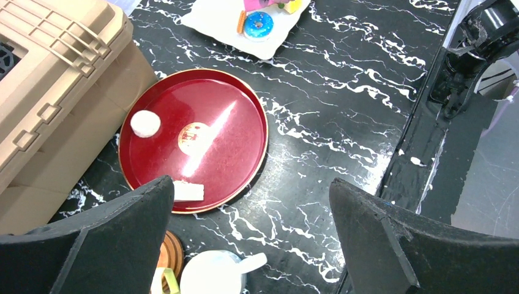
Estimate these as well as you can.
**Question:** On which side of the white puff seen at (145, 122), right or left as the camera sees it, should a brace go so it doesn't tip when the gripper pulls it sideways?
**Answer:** right

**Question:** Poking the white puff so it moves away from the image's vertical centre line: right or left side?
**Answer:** right

